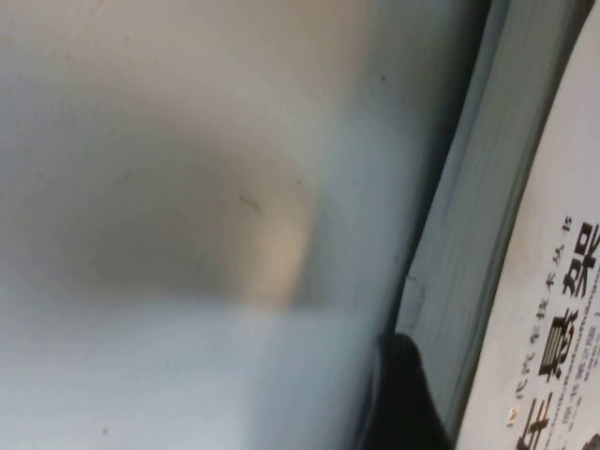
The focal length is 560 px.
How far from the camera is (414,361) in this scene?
0.322 ft

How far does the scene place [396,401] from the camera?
0.276ft

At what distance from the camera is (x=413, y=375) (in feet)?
0.303

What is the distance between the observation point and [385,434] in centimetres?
7.6

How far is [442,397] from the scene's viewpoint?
149 mm
